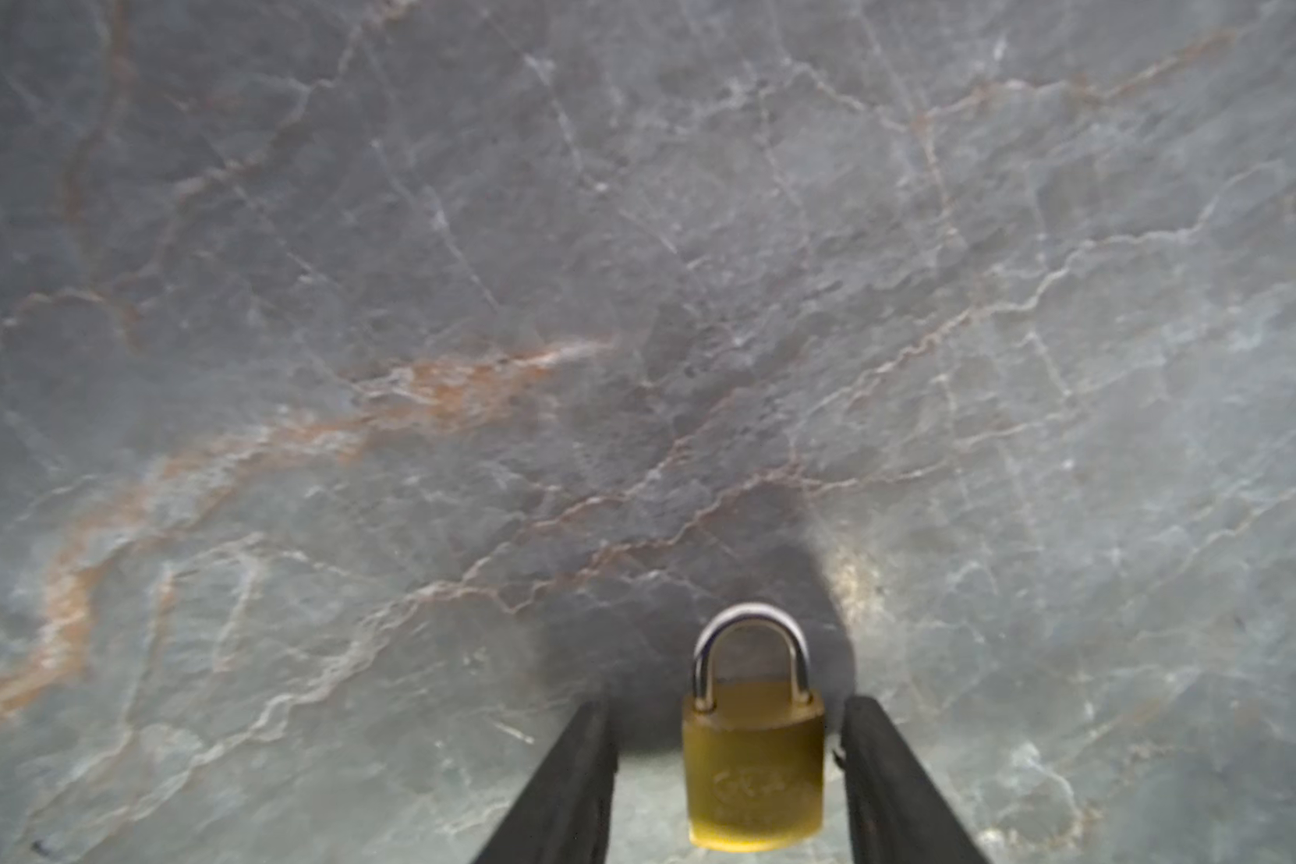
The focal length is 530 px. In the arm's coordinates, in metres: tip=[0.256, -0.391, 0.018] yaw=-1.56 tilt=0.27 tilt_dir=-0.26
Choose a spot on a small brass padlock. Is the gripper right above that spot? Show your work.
Small brass padlock: at (754, 771)
Spot straight below the gripper: (715, 739)
Offset right in the image ≈ 0.006 m
Offset up in the image ≈ -0.001 m
Image right, in the arm's axes = (cos(yaw), sin(yaw)) = (cos(-1.56), sin(-1.56)) = (0.011, -1.000)
Image up, in the arm's axes = (-sin(yaw), cos(yaw)) = (1.000, 0.011)
Move = offset right × image right + offset up × image up = 0.006 × (0.011, -1.000) + (-0.001) × (1.000, 0.011) = (-0.001, -0.006) m
Goal = tip + move = (0.256, -0.391) + (-0.001, -0.006) = (0.255, -0.397) m
Length of the move = √((-0.001)² + (-0.006)²) = 0.006 m
Lined up (within 0.02 m)? 0.006 < 0.02, so yes
